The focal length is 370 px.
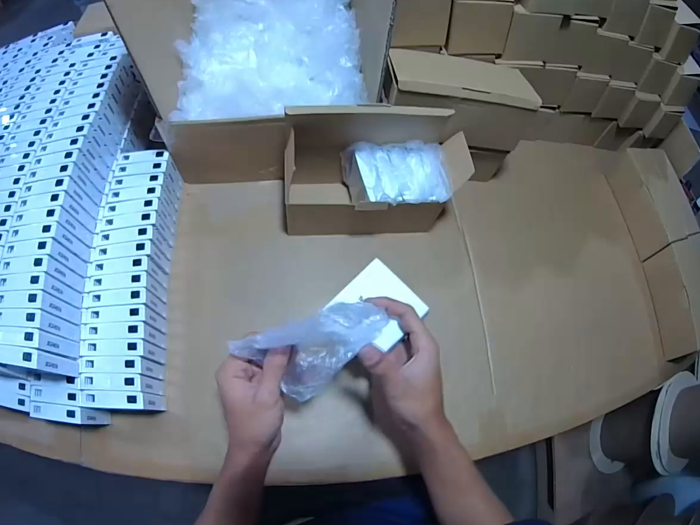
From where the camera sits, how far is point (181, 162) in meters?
0.547

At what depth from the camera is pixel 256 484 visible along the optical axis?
32.4cm

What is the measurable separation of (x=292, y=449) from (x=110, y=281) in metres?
0.317

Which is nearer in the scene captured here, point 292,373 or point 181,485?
point 292,373

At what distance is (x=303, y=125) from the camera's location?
1.442 feet

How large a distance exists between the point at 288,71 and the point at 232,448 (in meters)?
0.514

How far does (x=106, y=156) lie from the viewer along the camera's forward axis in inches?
17.20

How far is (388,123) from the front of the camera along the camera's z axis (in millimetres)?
480

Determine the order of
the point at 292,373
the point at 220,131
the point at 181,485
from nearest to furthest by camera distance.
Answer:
the point at 292,373, the point at 181,485, the point at 220,131

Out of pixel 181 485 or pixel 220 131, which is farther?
pixel 220 131

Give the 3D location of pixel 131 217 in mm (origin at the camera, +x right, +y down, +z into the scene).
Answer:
(-290, -57, 428)

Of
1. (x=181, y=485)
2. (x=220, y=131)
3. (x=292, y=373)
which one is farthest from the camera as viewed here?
(x=220, y=131)

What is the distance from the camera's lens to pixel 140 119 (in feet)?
1.695

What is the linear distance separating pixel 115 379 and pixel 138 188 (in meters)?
0.263

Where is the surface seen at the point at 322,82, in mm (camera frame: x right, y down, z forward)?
(-36, -271, 507)

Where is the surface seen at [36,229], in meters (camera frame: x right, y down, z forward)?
(-0.364, -0.033, 0.314)

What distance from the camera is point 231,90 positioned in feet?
1.489

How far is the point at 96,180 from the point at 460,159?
1.656ft

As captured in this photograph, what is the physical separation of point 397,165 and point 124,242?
0.382 metres

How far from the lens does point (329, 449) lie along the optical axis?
16.71 inches

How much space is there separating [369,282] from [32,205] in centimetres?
42.7

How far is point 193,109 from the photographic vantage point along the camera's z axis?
0.464m
